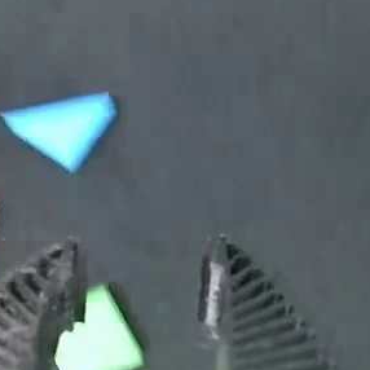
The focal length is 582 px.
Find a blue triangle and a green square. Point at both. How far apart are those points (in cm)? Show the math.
Blue triangle: at (62, 124), depth ≈ 25.2 cm
Green square: at (100, 348), depth ≈ 26.1 cm
Difference across the image ≈ 10.1 cm
Depth difference = 26.1 − 25.2 = 0.9 cm
Total distance = √(difference across the image² + depth difference²) = √(10.1² + 0.9²) = 10.1 cm
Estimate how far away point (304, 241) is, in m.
0.26
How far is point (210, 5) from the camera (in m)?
0.26
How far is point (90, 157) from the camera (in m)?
0.26
